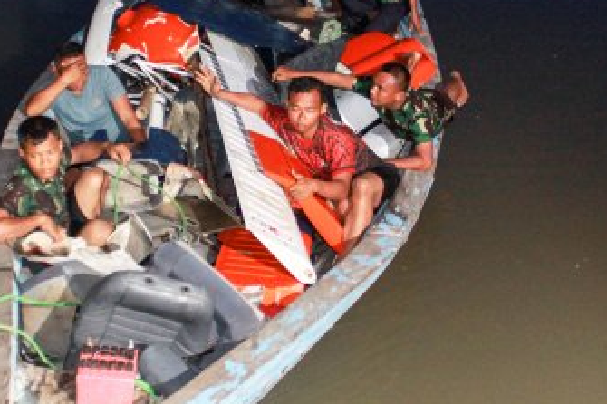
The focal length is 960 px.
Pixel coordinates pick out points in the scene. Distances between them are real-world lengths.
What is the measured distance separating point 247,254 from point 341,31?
118 inches

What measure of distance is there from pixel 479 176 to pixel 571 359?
6.21 feet

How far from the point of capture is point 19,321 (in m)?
4.05

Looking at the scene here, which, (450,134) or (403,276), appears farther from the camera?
(450,134)

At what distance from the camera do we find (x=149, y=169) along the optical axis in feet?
16.6

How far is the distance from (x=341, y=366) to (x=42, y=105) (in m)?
2.24

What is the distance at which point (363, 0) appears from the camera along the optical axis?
754cm

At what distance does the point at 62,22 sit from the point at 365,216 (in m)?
4.51

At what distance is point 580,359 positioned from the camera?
5924 millimetres

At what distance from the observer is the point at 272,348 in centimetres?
409

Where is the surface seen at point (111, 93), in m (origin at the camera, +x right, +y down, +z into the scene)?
(-1.11, -0.63, 5.51)

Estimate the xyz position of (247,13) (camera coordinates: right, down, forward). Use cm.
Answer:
(-39, -128, 662)

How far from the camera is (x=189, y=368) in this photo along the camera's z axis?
13.6ft

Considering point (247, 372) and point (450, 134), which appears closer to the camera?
point (247, 372)

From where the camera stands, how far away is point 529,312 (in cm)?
621

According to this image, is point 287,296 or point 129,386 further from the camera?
point 287,296

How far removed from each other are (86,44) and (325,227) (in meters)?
1.93

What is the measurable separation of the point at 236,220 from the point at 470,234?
2.58m

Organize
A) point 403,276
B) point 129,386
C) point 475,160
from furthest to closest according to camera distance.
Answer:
point 475,160, point 403,276, point 129,386

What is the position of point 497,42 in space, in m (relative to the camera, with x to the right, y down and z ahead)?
(1.80, -1.49, 9.40)

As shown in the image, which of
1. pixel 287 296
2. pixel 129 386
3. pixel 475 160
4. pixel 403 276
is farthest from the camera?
pixel 475 160

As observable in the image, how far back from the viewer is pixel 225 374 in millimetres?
3886

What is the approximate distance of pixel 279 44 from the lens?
6.54 meters
